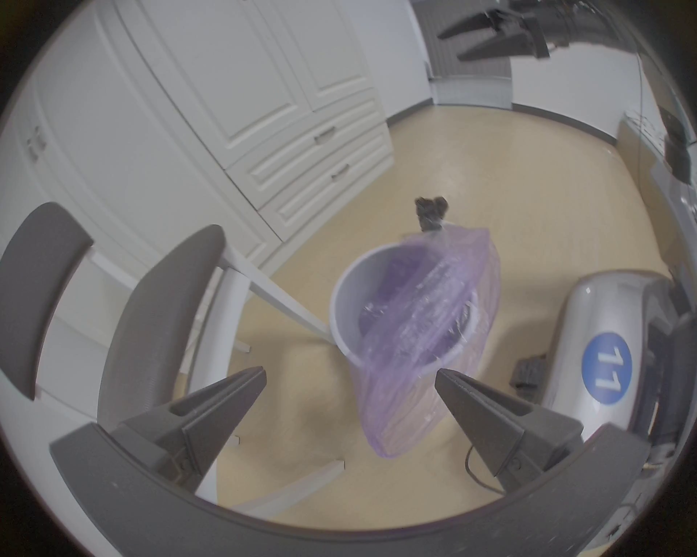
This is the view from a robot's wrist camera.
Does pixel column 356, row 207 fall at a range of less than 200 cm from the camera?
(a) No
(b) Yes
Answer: (b)
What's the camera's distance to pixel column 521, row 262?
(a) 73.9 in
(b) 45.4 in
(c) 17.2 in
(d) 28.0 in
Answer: (c)
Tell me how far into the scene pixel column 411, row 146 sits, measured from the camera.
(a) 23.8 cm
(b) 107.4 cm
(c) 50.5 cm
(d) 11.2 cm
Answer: (b)
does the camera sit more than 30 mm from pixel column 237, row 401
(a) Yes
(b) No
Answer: (a)
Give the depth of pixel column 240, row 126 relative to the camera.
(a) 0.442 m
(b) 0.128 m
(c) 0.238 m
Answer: (a)
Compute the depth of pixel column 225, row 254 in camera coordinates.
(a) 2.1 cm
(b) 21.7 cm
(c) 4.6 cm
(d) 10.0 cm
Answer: (b)
